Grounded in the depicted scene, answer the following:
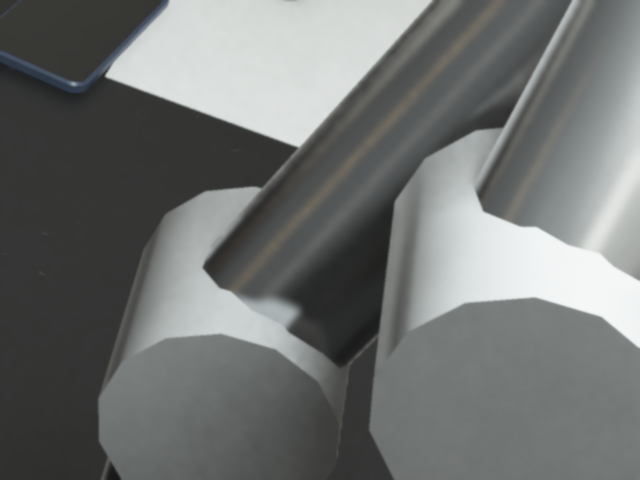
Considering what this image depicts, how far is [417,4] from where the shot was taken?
140.3 centimetres

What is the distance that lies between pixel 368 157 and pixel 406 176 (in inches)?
0.58

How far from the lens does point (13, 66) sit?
3.880 feet

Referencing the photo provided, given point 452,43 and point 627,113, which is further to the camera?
point 452,43

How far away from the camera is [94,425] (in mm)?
957

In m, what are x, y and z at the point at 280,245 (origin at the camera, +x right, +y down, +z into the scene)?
(-0.013, 0.002, 0.673)

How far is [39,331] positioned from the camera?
3.284 ft

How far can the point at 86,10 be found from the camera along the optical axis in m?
1.25

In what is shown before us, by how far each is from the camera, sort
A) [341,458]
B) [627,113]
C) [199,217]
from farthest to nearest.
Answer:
1. [341,458]
2. [199,217]
3. [627,113]

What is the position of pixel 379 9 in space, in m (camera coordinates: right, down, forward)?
(0.041, -0.159, 1.380)

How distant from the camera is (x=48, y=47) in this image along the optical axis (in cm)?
120.0

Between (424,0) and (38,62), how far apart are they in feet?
1.11

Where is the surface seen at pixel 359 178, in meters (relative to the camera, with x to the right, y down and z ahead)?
(0.013, -0.020, 0.652)

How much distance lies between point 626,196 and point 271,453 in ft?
0.61

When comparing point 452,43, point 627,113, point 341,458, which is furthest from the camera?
point 341,458

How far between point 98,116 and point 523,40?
591 mm

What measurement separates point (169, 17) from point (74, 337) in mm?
343

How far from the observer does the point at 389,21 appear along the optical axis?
4.496ft

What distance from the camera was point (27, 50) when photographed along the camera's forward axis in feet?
3.90

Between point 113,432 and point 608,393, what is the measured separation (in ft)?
0.68

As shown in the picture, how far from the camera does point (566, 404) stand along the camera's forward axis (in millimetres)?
561

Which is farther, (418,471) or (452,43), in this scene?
(452,43)
